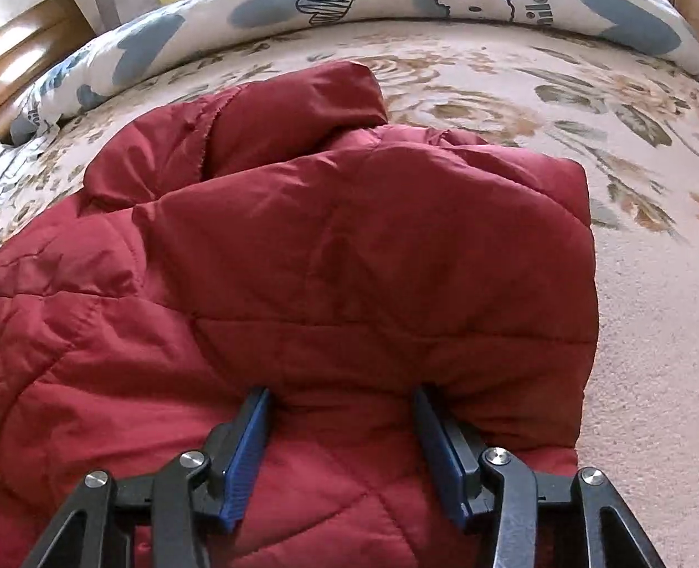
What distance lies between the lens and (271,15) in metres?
0.473

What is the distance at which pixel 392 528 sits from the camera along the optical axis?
73mm

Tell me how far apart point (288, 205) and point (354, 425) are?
0.252 ft

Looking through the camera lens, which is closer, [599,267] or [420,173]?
[420,173]

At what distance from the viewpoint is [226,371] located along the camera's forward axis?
111 millimetres

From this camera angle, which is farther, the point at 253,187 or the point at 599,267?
the point at 599,267

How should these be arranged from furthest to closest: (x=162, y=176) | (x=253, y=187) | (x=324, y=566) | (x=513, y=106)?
(x=513, y=106), (x=162, y=176), (x=253, y=187), (x=324, y=566)

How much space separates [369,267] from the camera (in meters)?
0.103

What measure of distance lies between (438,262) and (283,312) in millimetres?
53

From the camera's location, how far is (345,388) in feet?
0.347

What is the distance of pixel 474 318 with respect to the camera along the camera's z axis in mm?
94

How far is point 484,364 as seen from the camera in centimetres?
9.3

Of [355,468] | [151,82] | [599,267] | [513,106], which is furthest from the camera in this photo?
[151,82]

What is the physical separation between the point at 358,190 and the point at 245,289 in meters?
0.051

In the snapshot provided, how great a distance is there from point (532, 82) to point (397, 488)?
0.397 m

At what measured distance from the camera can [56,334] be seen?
0.107m

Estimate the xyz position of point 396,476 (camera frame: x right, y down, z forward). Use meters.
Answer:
(0.014, 0.055, 0.087)

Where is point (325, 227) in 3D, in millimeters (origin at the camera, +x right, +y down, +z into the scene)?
(-8, -19, 111)

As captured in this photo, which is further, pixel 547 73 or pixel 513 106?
pixel 547 73

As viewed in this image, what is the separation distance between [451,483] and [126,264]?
0.146 meters

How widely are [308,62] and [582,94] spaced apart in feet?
1.140

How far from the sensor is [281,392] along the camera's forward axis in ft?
0.355

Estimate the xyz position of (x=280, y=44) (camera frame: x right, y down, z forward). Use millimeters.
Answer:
(-119, -432, 493)
